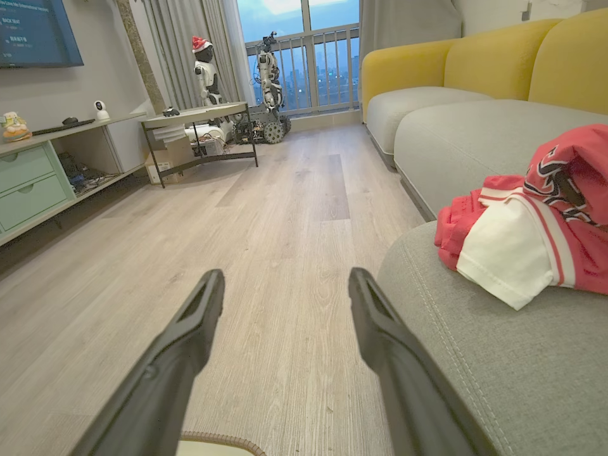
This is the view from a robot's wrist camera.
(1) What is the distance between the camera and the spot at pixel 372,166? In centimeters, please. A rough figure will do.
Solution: about 203 centimeters
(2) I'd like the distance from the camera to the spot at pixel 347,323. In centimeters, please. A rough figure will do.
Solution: about 84 centimeters
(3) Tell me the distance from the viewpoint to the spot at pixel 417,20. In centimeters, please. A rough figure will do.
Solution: about 303 centimeters
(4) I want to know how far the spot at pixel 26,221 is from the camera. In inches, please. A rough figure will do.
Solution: about 54 inches
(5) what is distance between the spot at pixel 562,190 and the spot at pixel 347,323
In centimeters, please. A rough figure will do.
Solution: about 61 centimeters
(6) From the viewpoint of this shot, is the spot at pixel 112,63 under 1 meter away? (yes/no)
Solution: no
